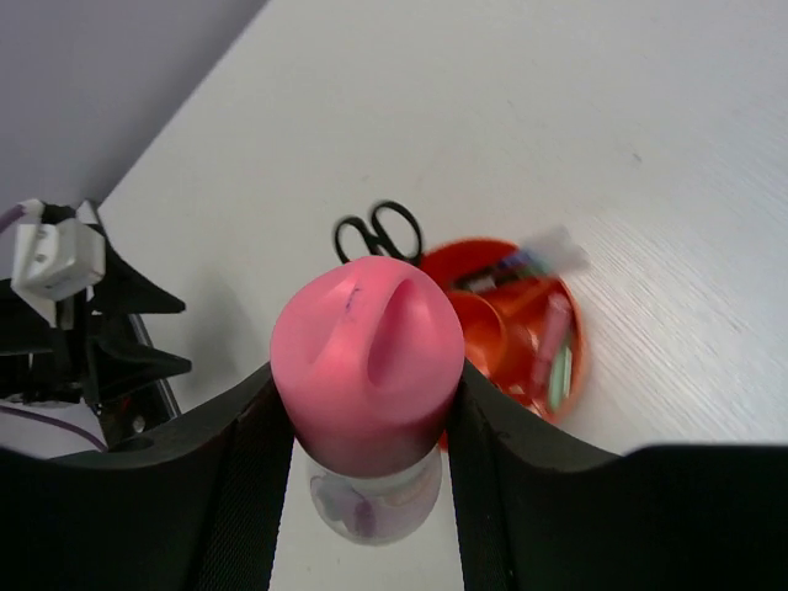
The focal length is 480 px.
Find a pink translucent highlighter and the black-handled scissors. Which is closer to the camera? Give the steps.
Pink translucent highlighter: pixel (367, 345), depth ≈ 9.9 cm
Black-handled scissors: pixel (378, 240), depth ≈ 34.9 cm
Comparison: 9.9 < 34.9
Closer: pink translucent highlighter
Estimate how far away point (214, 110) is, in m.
0.649
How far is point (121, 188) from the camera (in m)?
0.716
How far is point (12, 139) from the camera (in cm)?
63.0
